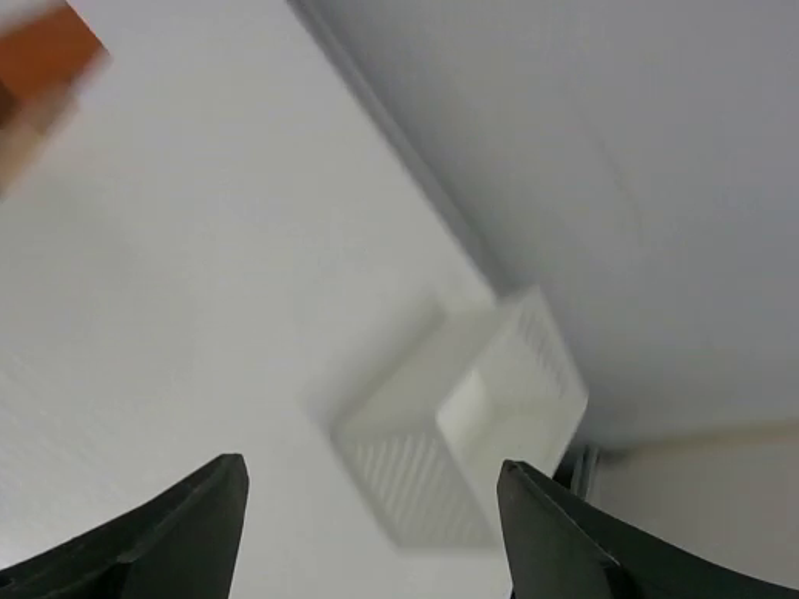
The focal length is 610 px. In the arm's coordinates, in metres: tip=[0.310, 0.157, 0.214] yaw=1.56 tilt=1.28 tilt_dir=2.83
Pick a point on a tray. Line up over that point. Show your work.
Tray: pixel (414, 463)
Where the gripper would land: (50, 519)
Offset right in the image: about 0.216 m
Offset up in the image: about 0.046 m
Image right, in the arm's axes = (cos(yaw), sin(yaw)) = (cos(1.56), sin(1.56)) = (0.011, 1.000)
Image up, in the arm's axes = (-sin(yaw), cos(yaw)) = (-1.000, 0.011)
Move = offset right * image right + offset up * image up = 0.216 * (0.011, 1.000) + 0.046 * (-1.000, 0.011) = (-0.044, 0.217) m
New position = tip + move = (0.310, 0.157) + (-0.044, 0.217) = (0.266, 0.374) m
Length of the move = sqrt((-0.044)^2 + 0.217^2) = 0.221 m
Lined up to begin with (within 0.02 m)? 0.221 >= 0.02, so no
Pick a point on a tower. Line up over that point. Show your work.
Tower: pixel (5, 85)
Where the gripper would land: (50, 519)
Offset right in the image: about -0.069 m
Offset up in the image: about 0.176 m
Image right, in the arm's axes = (cos(yaw), sin(yaw)) = (cos(1.56), sin(1.56)) = (0.011, 1.000)
Image up, in the arm's axes = (-sin(yaw), cos(yaw)) = (-1.000, 0.011)
Move = offset right * image right + offset up * image up = -0.069 * (0.011, 1.000) + 0.176 * (-1.000, 0.011) = (-0.177, -0.067) m
New position = tip + move = (0.310, 0.157) + (-0.177, -0.067) = (0.133, 0.090) m
Length of the move = sqrt((-0.177)^2 + (-0.067)^2) = 0.189 m
Lined up to begin with (within 0.02 m)? 0.189 >= 0.02, so no
